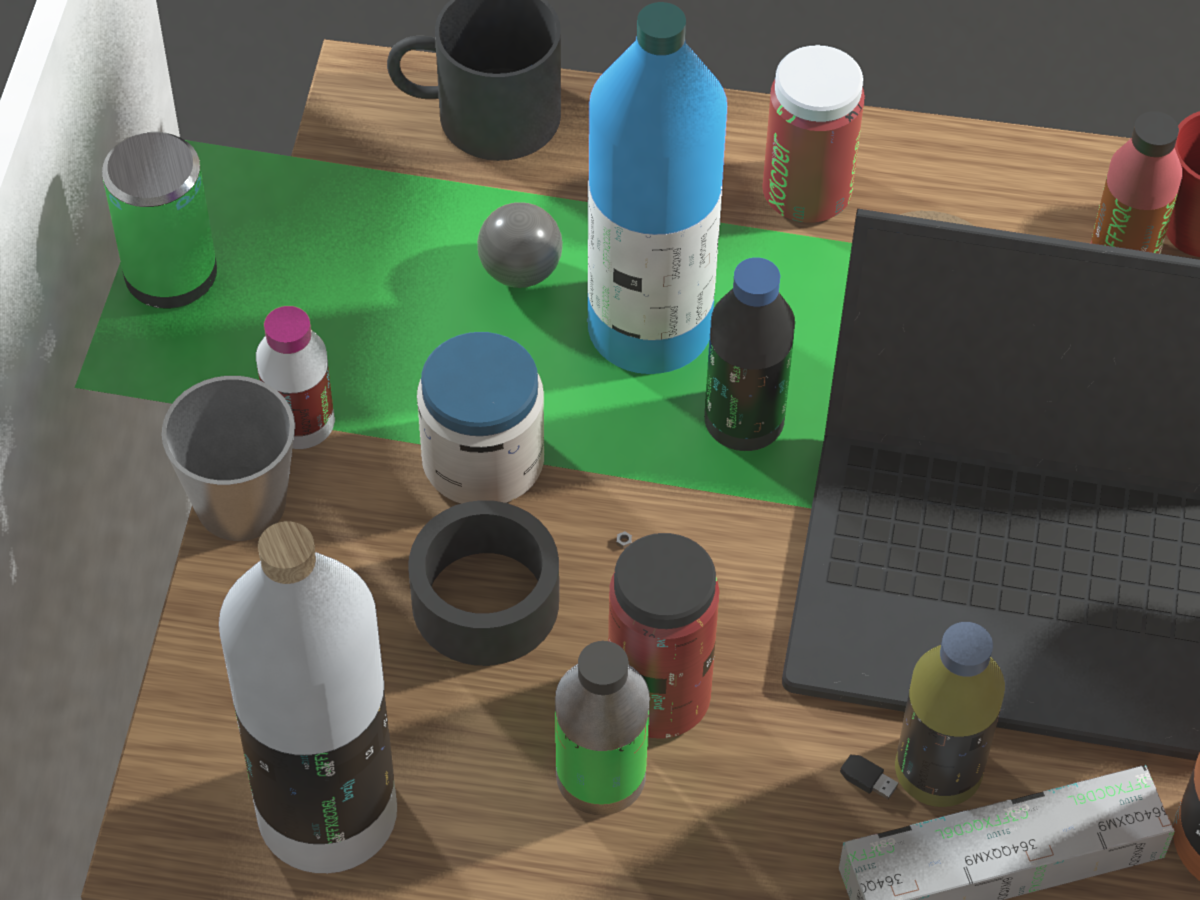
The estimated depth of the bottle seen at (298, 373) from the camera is 1.86 m.
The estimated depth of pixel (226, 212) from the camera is 2.05 m.
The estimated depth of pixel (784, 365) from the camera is 1.87 m.
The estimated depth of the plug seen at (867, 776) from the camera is 1.78 m.
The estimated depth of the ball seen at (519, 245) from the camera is 1.96 m.
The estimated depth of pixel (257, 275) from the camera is 2.01 m.
